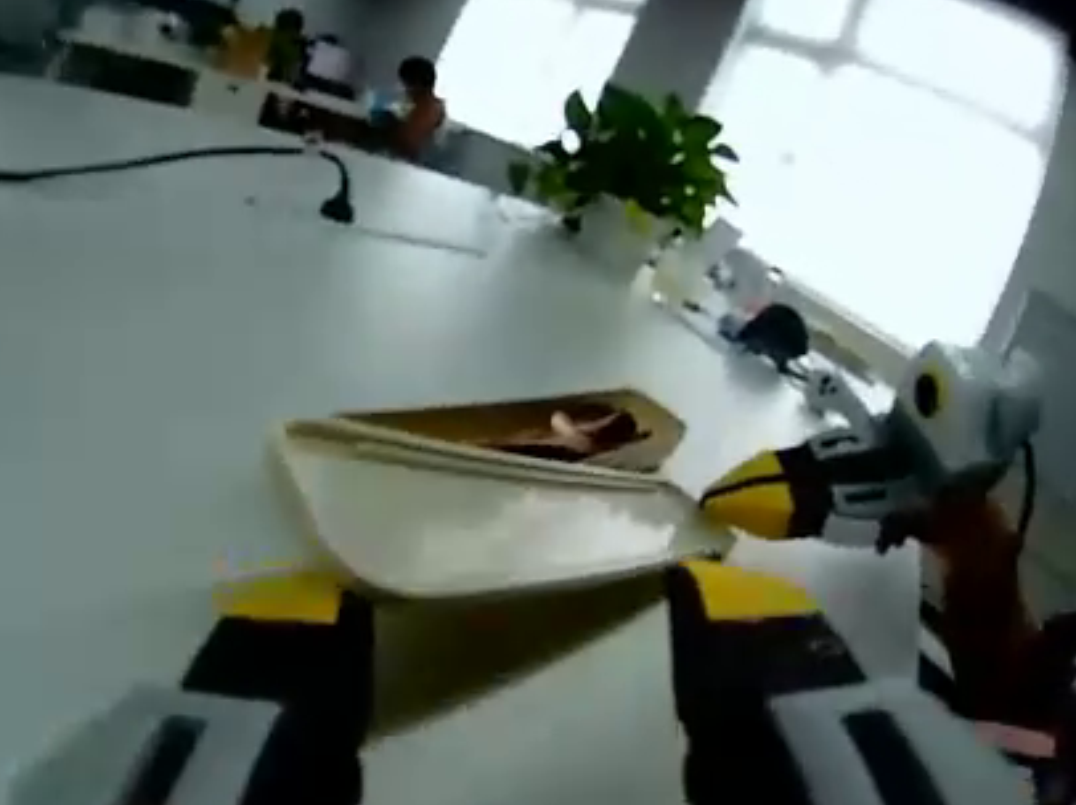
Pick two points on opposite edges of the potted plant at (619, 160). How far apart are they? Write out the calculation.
Physical span ≈ 35.3 cm
Opposite edges: (565, 116), (701, 227)
Apparent span = √((701 - 565)² + (227 - 116)²) = 176 px
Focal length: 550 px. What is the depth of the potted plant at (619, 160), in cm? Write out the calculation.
Depth = focal length · physical span / apparent span = 550 · 35.3 / 176 = 110.3 cm
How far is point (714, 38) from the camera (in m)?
2.46
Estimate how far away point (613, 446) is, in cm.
26.9
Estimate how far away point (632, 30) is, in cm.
275.1
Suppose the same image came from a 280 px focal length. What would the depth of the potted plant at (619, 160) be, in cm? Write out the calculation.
Depth = focal length · physical span / apparent span = 280 · 35.3 / 176 = 56.2 cm
